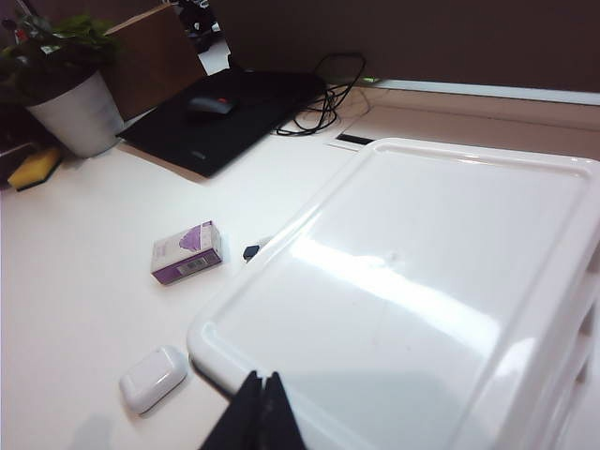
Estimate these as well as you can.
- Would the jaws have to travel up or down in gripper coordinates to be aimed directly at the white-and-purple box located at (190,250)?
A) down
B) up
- A
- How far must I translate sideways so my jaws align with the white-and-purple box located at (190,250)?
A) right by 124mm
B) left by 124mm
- B
